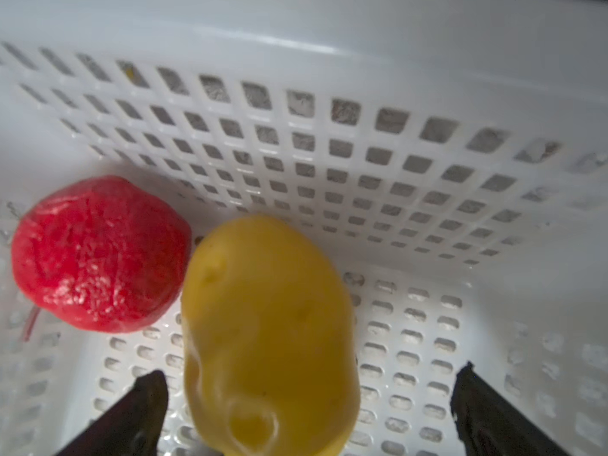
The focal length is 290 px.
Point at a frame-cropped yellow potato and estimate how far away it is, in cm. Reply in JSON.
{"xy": [270, 329], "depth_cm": 8.5}
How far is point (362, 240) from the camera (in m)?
0.128
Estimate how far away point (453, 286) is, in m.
0.137
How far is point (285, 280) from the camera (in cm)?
9.2
